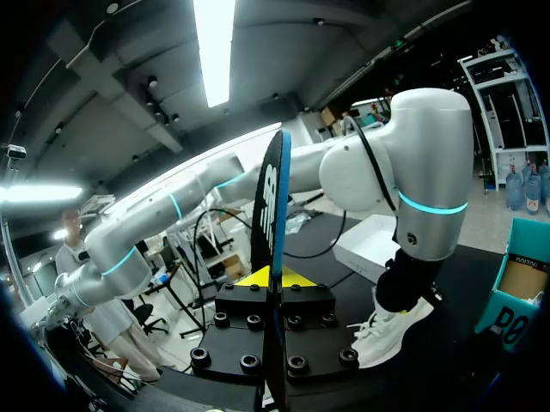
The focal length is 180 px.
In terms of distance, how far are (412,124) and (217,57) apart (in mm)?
1784

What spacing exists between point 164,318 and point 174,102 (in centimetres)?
391.9

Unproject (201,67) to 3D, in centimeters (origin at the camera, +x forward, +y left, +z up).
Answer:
(124.4, 69.9, 126.0)

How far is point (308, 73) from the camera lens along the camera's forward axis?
380.7 centimetres

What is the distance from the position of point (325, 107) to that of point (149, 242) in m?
6.641

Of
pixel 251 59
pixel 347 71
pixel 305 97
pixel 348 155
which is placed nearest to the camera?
pixel 348 155

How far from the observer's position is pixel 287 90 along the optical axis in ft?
14.823

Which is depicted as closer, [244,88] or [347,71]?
[347,71]

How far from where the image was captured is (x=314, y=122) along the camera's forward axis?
5.102 m

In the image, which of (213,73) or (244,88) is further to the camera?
(244,88)

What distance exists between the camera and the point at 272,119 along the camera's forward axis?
4.944 meters

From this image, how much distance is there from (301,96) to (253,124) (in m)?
1.742

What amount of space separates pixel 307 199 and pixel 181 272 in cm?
406.3

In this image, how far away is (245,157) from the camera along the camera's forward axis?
4867 millimetres

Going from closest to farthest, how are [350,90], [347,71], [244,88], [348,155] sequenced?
[348,155]
[347,71]
[244,88]
[350,90]

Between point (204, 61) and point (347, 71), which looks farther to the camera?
point (347, 71)

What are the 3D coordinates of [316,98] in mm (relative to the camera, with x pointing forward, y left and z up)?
(4416, -1119, 2916)

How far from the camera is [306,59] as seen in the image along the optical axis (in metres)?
3.112

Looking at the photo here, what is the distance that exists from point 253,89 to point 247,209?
3.064 metres

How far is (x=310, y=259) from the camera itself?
3.032ft

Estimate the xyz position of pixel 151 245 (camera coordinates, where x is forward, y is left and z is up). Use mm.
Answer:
(4425, 3741, -1277)

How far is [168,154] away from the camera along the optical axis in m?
4.382

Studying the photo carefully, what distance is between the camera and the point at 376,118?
286.1 centimetres
